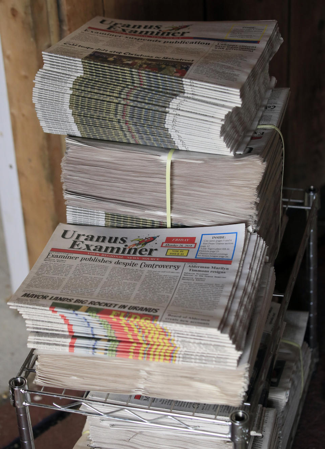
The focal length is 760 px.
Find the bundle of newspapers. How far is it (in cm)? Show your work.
Pixel: (149, 310)
Edges: (11, 306), (268, 310)
Apparent span = √((268 − 11)² + (310 − 306)²) = 257 px
Real span ≈ 32.5 cm
Distance = focal length × real span / apparent span = 760 × 32.5 / 257 = 96.1 cm
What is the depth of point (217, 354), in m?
0.907
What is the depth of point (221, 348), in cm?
90.1
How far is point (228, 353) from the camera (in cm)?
90.3
